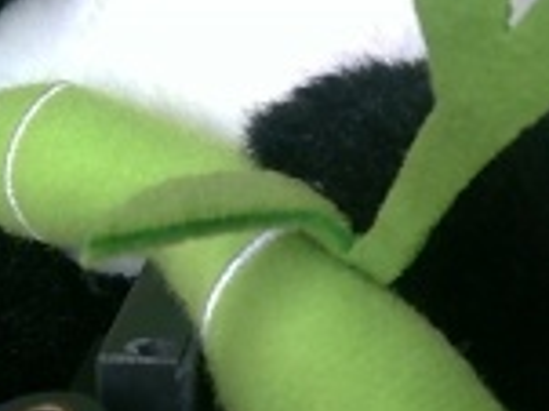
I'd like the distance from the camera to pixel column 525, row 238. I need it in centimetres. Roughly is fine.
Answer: 8 cm
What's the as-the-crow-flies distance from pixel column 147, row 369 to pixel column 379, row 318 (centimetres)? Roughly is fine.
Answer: 2 cm
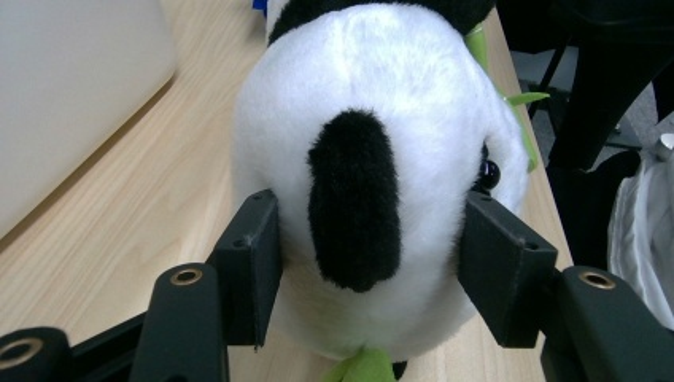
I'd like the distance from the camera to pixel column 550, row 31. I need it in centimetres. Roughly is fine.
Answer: 125 cm
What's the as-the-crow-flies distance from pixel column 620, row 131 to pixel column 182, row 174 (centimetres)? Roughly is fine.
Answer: 163 cm
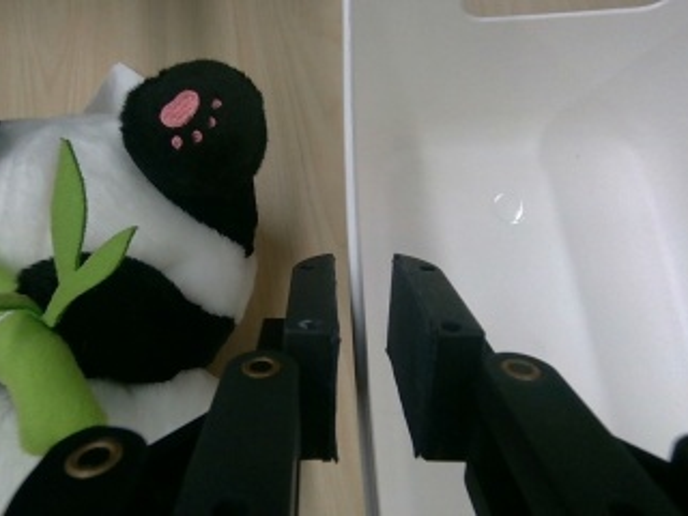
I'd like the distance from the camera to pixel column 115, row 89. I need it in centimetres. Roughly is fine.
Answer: 28 cm
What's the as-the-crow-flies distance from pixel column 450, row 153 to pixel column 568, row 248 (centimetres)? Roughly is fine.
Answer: 8 cm
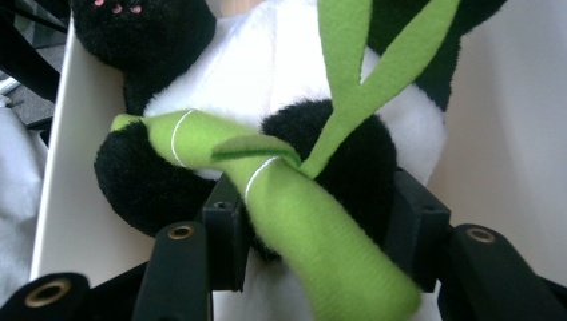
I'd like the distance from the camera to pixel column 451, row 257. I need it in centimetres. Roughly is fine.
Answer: 7 cm
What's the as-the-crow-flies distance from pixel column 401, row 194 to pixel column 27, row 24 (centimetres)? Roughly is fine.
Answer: 170 cm
